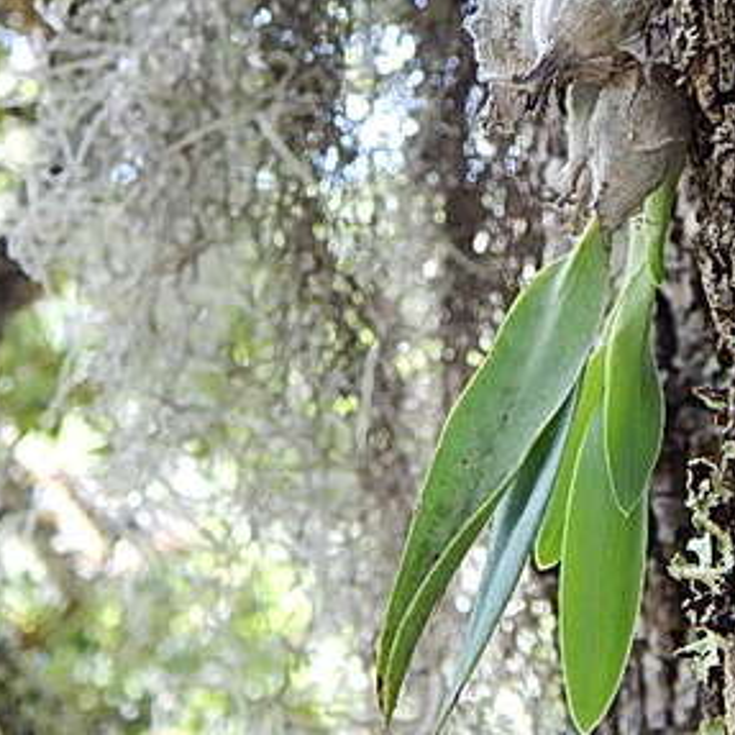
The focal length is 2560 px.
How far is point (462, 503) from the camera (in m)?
0.428
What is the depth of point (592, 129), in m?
0.411
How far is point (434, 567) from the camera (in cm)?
42.3
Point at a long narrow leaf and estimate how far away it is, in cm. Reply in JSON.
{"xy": [490, 441], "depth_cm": 43.4}
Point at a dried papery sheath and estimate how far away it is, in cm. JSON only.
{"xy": [595, 1], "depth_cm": 39.8}
